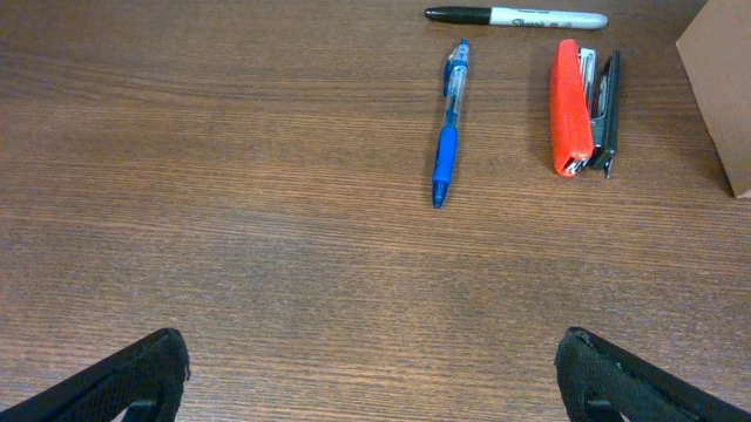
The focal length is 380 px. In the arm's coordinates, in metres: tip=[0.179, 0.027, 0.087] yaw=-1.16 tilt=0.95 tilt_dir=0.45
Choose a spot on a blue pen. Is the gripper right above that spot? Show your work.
Blue pen: at (454, 70)
Spot straight below the gripper: (385, 380)
Gap right in the picture ≈ 0.050 m
Gap up in the picture ≈ 0.200 m
Picture right, in the arm's axes = (cos(yaw), sin(yaw)) = (cos(-1.16), sin(-1.16)) = (0.399, -0.917)
Picture up, in the arm's axes = (-sin(yaw), cos(yaw)) = (0.917, 0.399)
Move = gap right × picture right + gap up × picture up = 0.050 × (0.399, -0.917) + 0.200 × (0.917, 0.399) = (0.203, 0.034) m
Goal = tip + move = (0.179, 0.027) + (0.203, 0.034) = (0.382, 0.061) m
Length of the move = √(0.203² + 0.034²) = 0.206 m
Lined up (within 0.02 m)? 0.206 ≥ 0.02, so no
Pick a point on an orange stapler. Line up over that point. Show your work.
Orange stapler: at (582, 118)
Spot straight below the gripper: (385, 380)
Gap right in the picture ≈ 0.118 m
Gap up in the picture ≈ 0.142 m
Picture right, in the arm's axes = (cos(yaw), sin(yaw)) = (cos(-1.16), sin(-1.16)) = (0.399, -0.917)
Picture up, in the arm's axes = (-sin(yaw), cos(yaw)) = (0.917, 0.399)
Move = gap right × picture right + gap up × picture up = 0.118 × (0.399, -0.917) + 0.142 × (0.917, 0.399) = (0.177, -0.052) m
Goal = tip + move = (0.179, 0.027) + (0.177, -0.052) = (0.356, -0.025) m
Length of the move = √(0.177² + (-0.052)²) = 0.184 m
Lined up already (within 0.02 m)? 0.184 ≥ 0.02, so no
